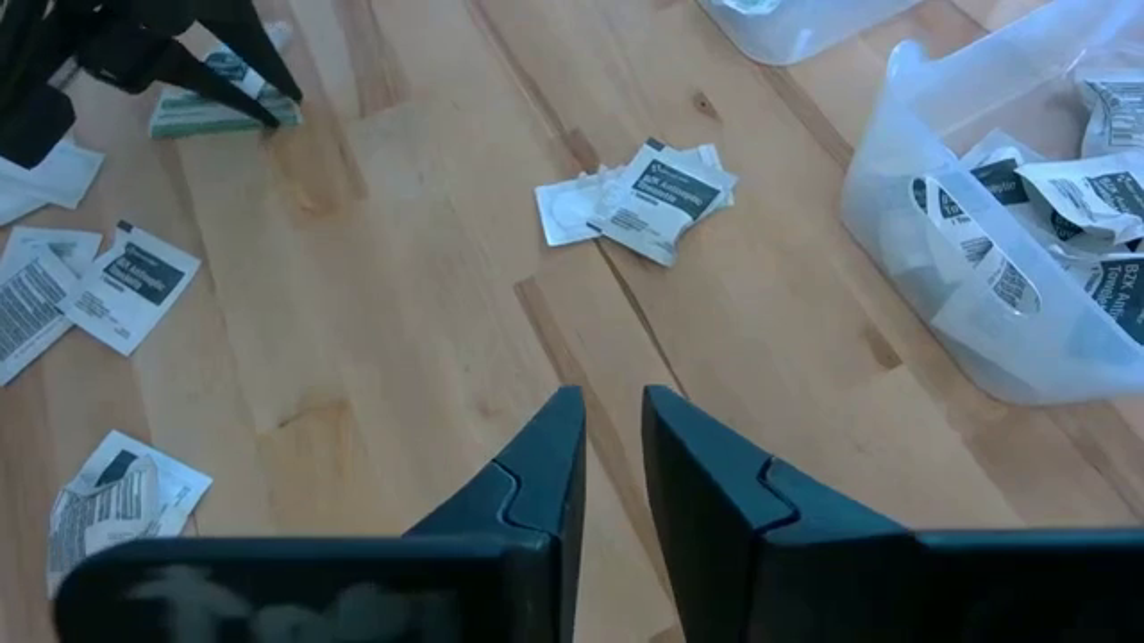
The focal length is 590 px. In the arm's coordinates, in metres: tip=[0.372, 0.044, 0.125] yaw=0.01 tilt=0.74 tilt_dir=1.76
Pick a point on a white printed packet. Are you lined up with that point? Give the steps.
White printed packet: at (140, 274)
Spot straight below the gripper: (647, 483)
Gap right in the image ~ -0.246 m
Gap up in the image ~ 0.100 m
Image right, in the arm's axes = (cos(yaw), sin(yaw)) = (cos(0.01), sin(0.01)) = (1.000, 0.010)
Image up, in the arm's axes = (-sin(yaw), cos(yaw)) = (-0.010, 1.000)
Move = gap right * image right + gap up * image up = -0.246 * (1.000, 0.010) + 0.100 * (-0.010, 1.000) = (-0.247, 0.098) m
Goal = tip + move = (0.372, 0.044) + (-0.247, 0.098) = (0.125, 0.142) m
Length of the move = sqrt((-0.247)**2 + 0.098**2) = 0.266 m
Lined up (within 0.02 m)? 0.266 >= 0.02, so no
